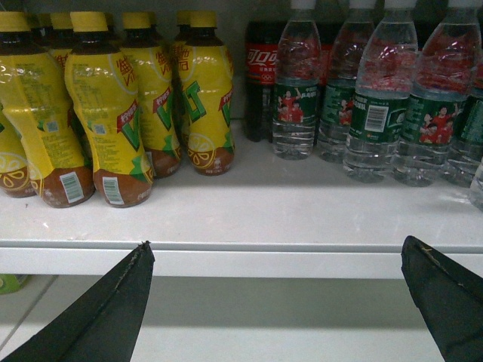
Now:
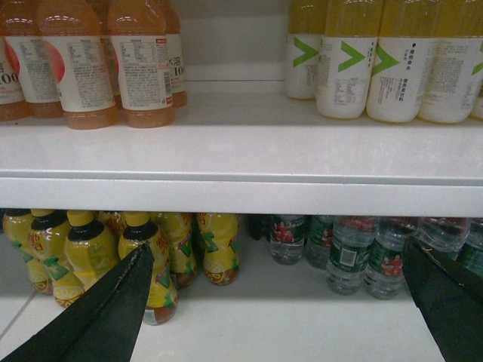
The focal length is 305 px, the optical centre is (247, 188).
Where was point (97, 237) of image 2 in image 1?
[34, 55]
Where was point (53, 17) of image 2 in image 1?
out of view
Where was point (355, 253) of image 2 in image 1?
[386, 109]
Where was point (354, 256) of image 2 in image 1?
[384, 115]
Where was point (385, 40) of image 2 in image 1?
out of view
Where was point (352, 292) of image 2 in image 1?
[379, 180]
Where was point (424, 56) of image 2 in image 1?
out of view
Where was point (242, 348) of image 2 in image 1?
[237, 228]
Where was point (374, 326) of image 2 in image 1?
[412, 209]
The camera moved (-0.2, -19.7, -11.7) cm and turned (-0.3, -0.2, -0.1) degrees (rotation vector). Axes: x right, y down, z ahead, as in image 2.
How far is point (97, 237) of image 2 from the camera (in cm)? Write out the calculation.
In image 1: (34, 55)
Lens distortion: small
With the camera's turn undone = (34, 55) rotated by (0.3, 0.2, 0.1) degrees = (35, 53)
Shift in y = 53 - 237 = -184 px
Pixels from centre = 53 - 188 = -135 px
Depth = (focal length * move down - pixels from centre * move ahead) / shift = (305 * (-19.7) - (-135) * (-11.7)) / (-184) = (-6008.5 - 1579.5) / (-184) = -7588 / (-184) = 41.2 cm
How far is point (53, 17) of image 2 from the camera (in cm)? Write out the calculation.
In image 1: out of view, so can't triangulate
Estimated depth ~ 32.5 cm
